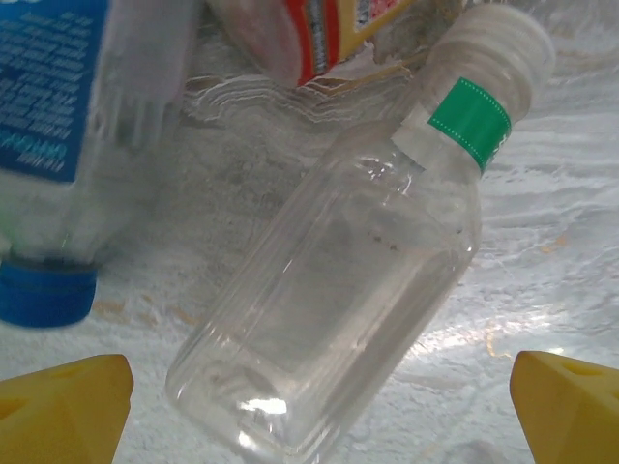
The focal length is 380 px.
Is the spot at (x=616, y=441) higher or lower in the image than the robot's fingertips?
lower
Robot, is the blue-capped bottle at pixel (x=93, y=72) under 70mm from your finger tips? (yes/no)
no
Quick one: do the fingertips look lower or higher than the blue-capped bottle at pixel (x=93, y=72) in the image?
lower
